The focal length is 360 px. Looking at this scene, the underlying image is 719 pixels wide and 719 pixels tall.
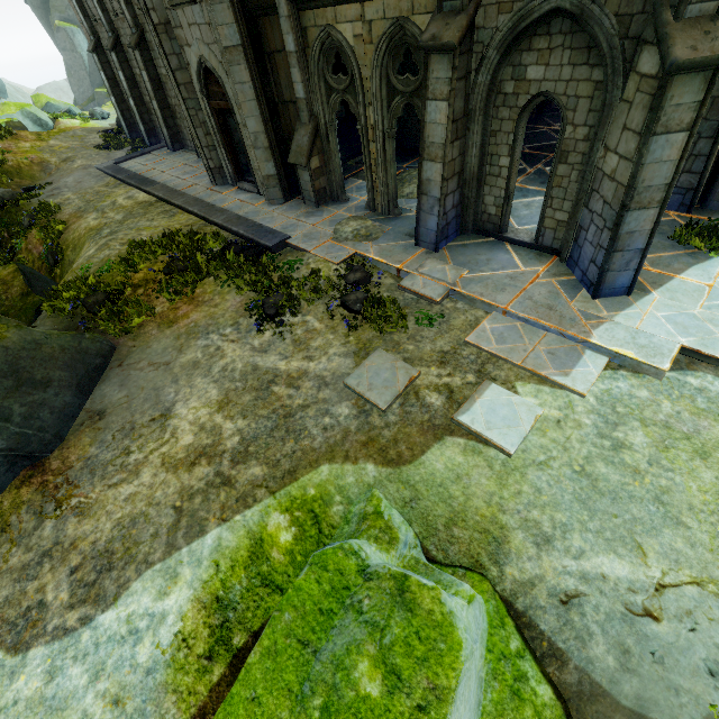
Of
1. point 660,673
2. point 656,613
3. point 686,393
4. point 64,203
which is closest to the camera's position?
point 660,673

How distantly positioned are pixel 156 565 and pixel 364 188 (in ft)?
38.8

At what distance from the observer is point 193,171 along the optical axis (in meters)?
16.3

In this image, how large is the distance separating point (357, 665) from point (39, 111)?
4050 cm

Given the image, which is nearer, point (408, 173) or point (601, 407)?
point (601, 407)

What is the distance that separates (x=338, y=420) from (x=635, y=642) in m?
4.54

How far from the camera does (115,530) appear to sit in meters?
5.46

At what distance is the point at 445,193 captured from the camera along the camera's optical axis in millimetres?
8102

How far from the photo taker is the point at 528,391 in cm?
598

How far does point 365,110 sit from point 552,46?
4393 mm

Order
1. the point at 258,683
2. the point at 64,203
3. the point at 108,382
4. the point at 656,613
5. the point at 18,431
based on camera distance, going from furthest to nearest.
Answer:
the point at 64,203 > the point at 108,382 > the point at 18,431 > the point at 656,613 > the point at 258,683

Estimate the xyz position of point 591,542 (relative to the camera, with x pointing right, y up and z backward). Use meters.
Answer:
(2.84, -2.23, -4.40)

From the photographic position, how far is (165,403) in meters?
7.14

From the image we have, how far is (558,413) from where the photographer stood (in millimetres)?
5617

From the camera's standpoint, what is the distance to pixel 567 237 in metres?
7.56

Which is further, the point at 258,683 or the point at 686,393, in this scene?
the point at 686,393

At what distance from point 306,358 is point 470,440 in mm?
3629

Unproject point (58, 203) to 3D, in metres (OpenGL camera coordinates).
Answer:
(-13.30, 6.88, -15.91)

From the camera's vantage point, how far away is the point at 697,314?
6.40 m

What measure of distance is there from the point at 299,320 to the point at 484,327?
4031mm

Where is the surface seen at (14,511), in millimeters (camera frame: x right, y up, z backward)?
(-5672, -2499, -5902)

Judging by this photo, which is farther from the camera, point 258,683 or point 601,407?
point 601,407

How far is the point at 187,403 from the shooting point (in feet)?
23.2
